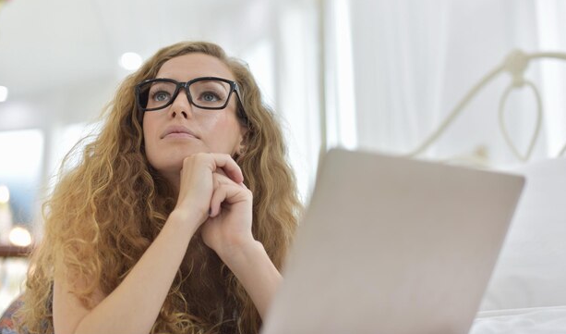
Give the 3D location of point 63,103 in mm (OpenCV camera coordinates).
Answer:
(-1536, -445, 4363)

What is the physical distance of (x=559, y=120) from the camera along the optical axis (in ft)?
5.93

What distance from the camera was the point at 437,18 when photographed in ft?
6.94

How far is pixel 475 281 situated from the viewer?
2.33ft

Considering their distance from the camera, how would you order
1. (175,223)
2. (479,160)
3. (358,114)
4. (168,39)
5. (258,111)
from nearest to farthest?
(175,223) < (258,111) < (479,160) < (358,114) < (168,39)

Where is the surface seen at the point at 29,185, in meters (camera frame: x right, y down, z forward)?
(-1.70, 0.12, 4.18)

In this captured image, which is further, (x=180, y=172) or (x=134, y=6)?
(x=134, y=6)

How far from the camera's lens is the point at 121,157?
1.17 m

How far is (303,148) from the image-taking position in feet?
9.83

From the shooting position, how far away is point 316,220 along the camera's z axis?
0.56 meters

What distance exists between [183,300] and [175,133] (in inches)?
11.5

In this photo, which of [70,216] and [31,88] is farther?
[31,88]

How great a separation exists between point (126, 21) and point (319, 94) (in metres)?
1.51

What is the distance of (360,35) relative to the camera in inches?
101

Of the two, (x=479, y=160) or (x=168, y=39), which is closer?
(x=479, y=160)

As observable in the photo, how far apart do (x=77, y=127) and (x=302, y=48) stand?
1.91 m

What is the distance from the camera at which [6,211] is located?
3.93 meters

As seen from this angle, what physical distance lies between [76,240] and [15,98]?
3.79m

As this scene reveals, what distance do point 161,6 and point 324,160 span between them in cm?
321

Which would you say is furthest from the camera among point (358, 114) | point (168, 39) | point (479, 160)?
point (168, 39)

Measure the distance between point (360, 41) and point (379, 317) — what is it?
2.03 m

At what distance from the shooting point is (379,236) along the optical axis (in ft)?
1.96

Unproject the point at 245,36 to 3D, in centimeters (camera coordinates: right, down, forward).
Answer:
(-21, -71, 339)
